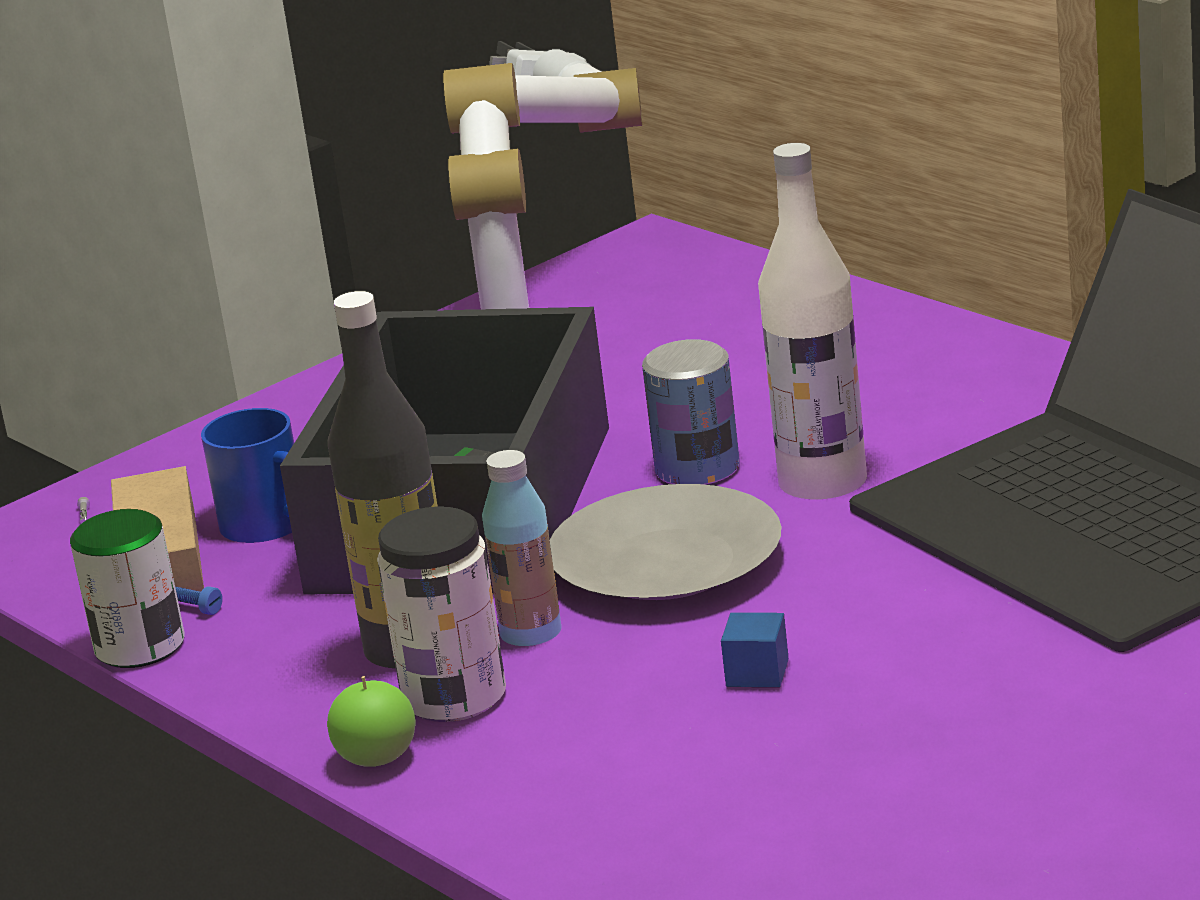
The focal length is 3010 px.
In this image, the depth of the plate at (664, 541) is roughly 2.49 m.
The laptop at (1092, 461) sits 2.51 m from the camera.
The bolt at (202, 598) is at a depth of 2.47 m.
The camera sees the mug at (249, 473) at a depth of 2.56 m.
